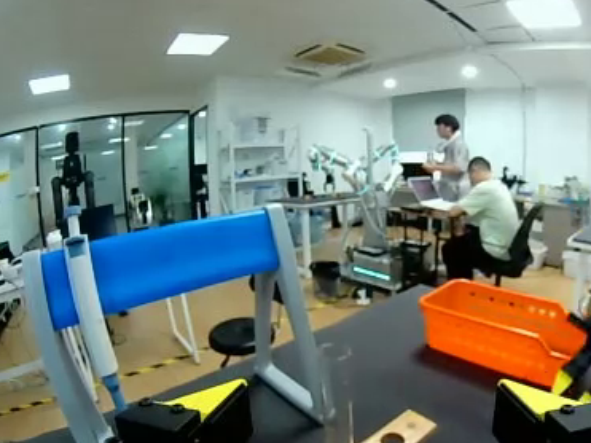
Q1. How far is the spot at (450, 196) located from the test tube at (336, 411), in centimetres?
A1. 299 centimetres

Q2. I'd like the distance from the camera to the spot at (306, 104). Answer in centimetres.
A2. 548 centimetres

Q3. Between the test tube at (336, 411) and the spot at (324, 295), which is further from where the shot was taken?
A3. the spot at (324, 295)

Q4. How far apart are the spot at (481, 72) and the spot at (236, 56) in real space, point to point, in centimetres?
A4. 334 centimetres

Q5. Compare the depth of the spot at (450, 196) and the spot at (481, 72). Which is farther?
A5. the spot at (481, 72)

